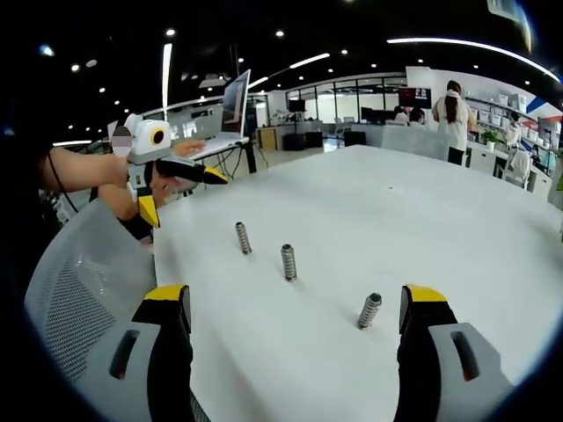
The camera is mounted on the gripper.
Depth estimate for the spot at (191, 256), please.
Approx. 12.1 inches.
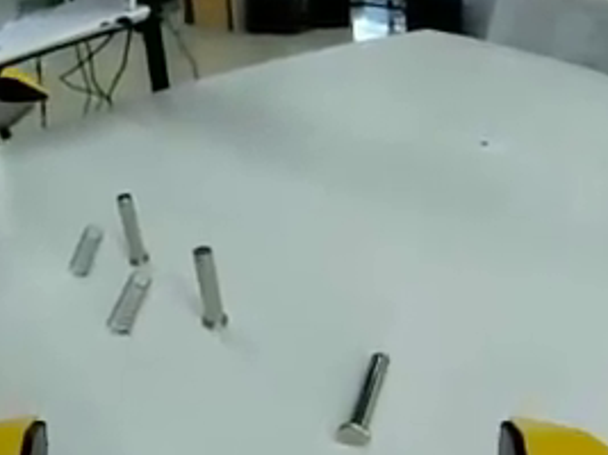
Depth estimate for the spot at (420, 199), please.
Approx. 17.3 inches.
